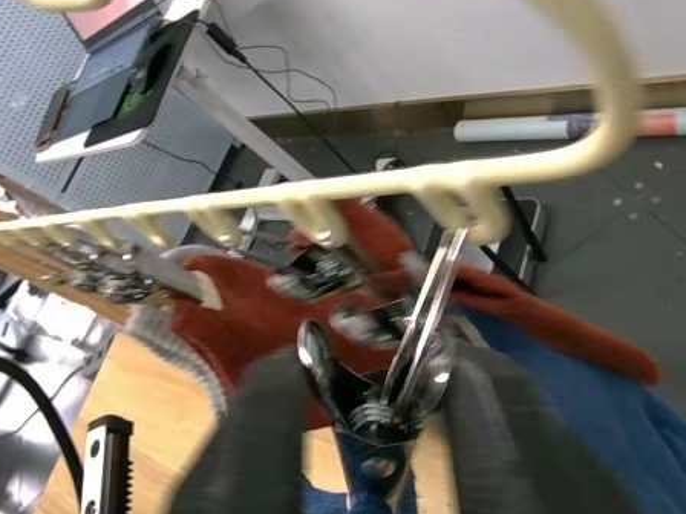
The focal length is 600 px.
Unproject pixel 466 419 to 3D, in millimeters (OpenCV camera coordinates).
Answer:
(16, 22, 80)

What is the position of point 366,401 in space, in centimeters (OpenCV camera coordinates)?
(0.4, 2.5, 10.2)

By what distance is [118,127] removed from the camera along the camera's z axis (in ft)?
3.542

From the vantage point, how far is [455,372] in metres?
0.090

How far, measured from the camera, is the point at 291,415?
0.080 m

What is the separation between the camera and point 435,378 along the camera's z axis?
0.093m

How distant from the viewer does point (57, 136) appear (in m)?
1.303

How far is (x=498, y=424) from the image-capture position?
0.075m

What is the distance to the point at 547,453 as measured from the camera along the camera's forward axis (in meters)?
0.071

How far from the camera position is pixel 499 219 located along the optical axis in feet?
0.371

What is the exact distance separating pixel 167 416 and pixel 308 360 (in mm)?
520

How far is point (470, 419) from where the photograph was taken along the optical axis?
7.9 centimetres

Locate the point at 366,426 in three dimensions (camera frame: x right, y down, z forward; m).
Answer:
(0.004, 0.029, 0.100)
